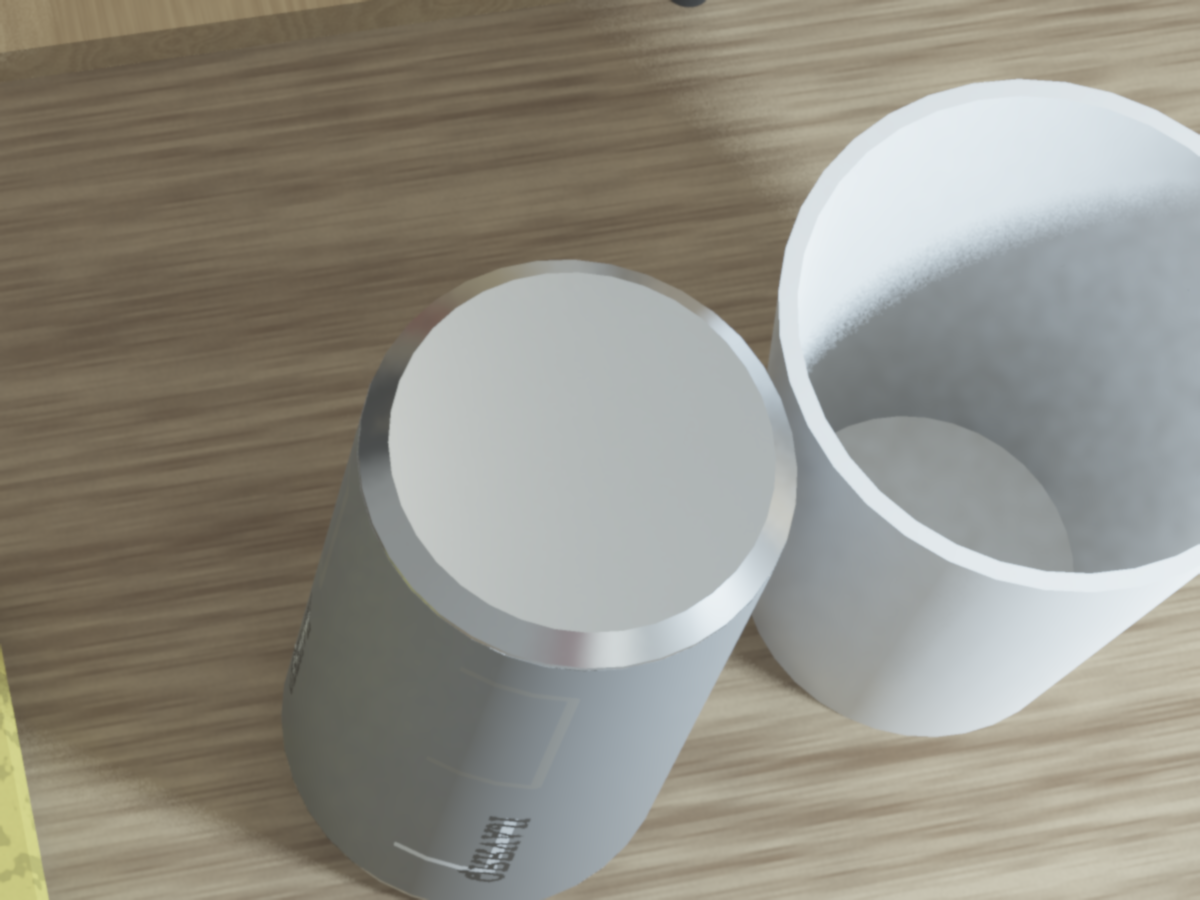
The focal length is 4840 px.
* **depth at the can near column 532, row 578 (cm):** 70.6
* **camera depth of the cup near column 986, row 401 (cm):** 85.1
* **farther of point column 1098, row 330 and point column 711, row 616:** point column 1098, row 330
